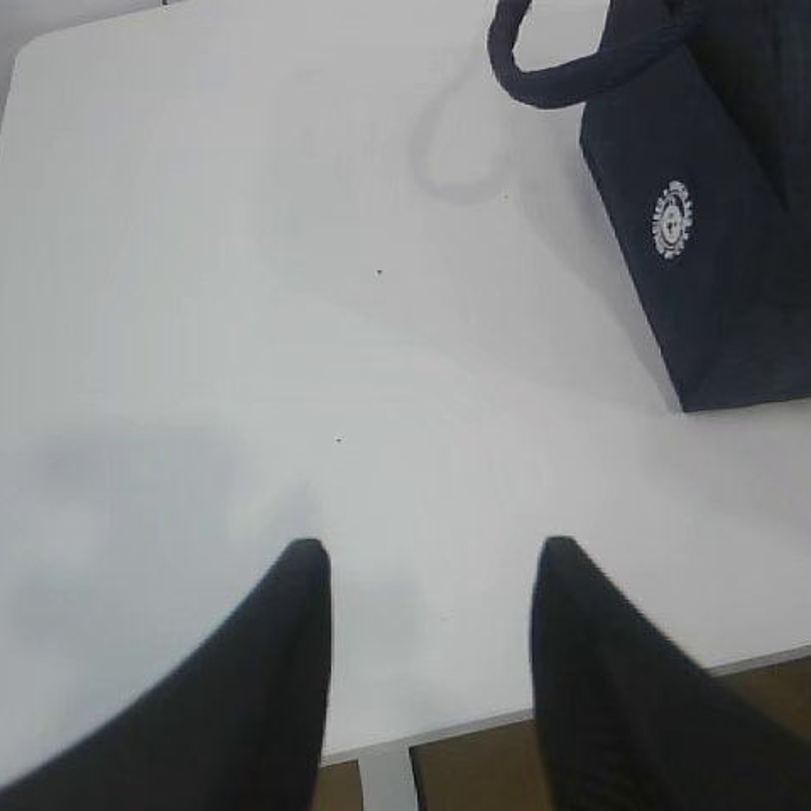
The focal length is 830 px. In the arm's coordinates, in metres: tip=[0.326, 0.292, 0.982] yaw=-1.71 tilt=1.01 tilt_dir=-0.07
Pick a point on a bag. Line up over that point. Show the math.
Bag: pixel (769, 203)
Where the gripper would land: below the picture
Offset right in the picture ≈ 0.111 m
Offset up in the picture ≈ 0.185 m
Picture right, in the arm's axes = (cos(yaw), sin(yaw)) = (cos(-1.71), sin(-1.71)) = (-0.139, -0.990)
Picture up, in the arm's axes = (-sin(yaw), cos(yaw)) = (0.990, -0.139)
Move = offset right · picture right + offset up · picture up = 0.111 · (-0.139, -0.990) + 0.185 · (0.990, -0.139) = (0.168, -0.136) m
Goal = tip + move = (0.326, 0.292) + (0.168, -0.136) = (0.494, 0.156) m
Distance to move = √(0.168² + (-0.136)²) = 0.216 m
Lined up to begin with (within 0.02 m)? 0.216 ≥ 0.02, so no
